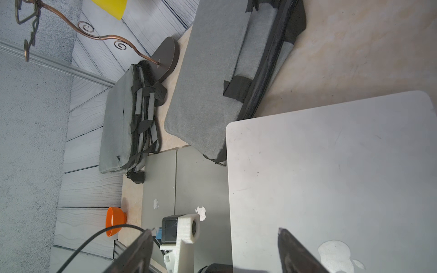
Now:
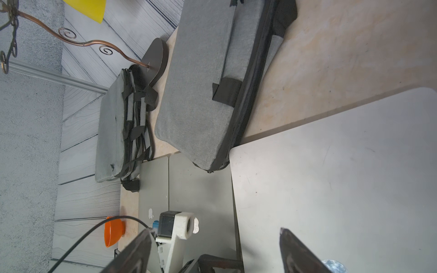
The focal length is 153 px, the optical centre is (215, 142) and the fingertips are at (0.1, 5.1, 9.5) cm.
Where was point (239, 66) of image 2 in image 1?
[250, 66]
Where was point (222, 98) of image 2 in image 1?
[232, 94]
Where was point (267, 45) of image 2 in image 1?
[278, 50]
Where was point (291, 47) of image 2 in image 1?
[299, 55]
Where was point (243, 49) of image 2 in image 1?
[255, 51]
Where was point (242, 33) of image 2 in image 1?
[254, 37]
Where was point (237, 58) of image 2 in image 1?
[249, 59]
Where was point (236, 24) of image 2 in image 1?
[249, 28]
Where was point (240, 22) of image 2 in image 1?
[254, 27]
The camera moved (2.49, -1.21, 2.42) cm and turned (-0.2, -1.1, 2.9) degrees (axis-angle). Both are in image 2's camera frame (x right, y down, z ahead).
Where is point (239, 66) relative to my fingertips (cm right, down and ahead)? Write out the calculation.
Same point in image 1: (250, 66)
Lens distortion: small, but non-square pixels can throw off triangulation
Depth ~ 23.5 cm
Right of the camera ~ 3.6 cm
Down from the camera ~ -10.8 cm
Offset = (right, down, depth) - fingertips = (3.6, -10.8, 23.5) - (0.1, 5.1, 9.5) = (3.5, -15.9, 14.0) cm
Is that point where the fingertips would close? no
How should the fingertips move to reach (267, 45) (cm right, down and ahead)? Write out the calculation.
Same point in image 1: (278, 50)
Lens distortion: small
With the camera's turn undone = (278, 50) rotated by (0.2, 1.1, -2.9) degrees = (277, 45)
Shift in x = 277 - 267 = 10 px
Pixels from centre = 277 - 215 = 62 px
Depth = (focal length * move right - pixels from centre * move ahead) / shift = (153 * 2.49 - 62 * 2.42) / 10 = (380.97 - 150.04) / 10 = 230.93 / 10 = 23.1 cm
Right of the camera ~ 7.8 cm
Down from the camera ~ -13.6 cm
Offset = (right, down, depth) - fingertips = (7.8, -13.6, 23.1) - (0.1, 5.1, 9.5) = (7.7, -18.7, 13.6) cm
Is that point where the fingertips would close? no
